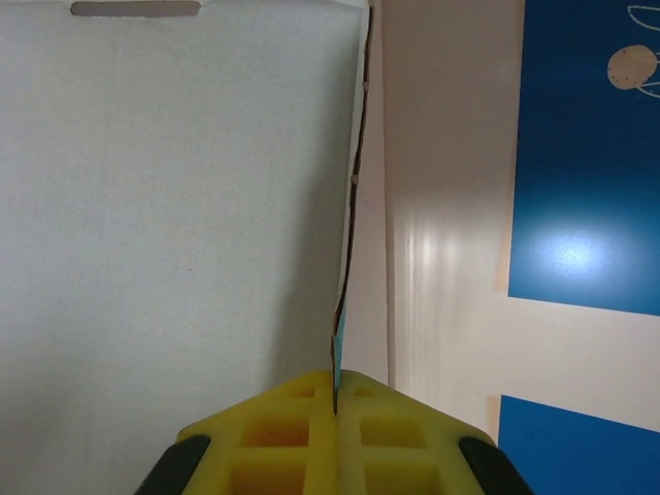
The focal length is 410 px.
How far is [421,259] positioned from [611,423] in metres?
0.268

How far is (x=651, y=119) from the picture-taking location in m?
0.359

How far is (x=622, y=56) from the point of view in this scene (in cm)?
35.9

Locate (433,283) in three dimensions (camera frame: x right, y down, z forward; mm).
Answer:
(130, 44, 498)

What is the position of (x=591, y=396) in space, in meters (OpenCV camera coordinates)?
(0.288, 0.163, 0.438)

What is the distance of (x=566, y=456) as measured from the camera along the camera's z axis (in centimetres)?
46.7

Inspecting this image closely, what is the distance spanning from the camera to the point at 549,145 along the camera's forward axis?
1.320 ft

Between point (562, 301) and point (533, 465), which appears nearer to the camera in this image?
point (562, 301)

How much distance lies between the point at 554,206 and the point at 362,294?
216 millimetres

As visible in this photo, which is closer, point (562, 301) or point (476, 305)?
point (562, 301)

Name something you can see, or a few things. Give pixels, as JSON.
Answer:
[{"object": "paper box", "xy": [175, 237]}]

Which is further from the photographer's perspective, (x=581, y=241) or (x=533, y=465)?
(x=533, y=465)

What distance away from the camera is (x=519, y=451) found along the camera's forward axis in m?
0.495

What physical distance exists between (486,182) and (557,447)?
1.055ft

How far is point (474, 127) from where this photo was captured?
433mm

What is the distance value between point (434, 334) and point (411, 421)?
1.525ft

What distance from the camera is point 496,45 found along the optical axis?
0.404m

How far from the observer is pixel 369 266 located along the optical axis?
429mm
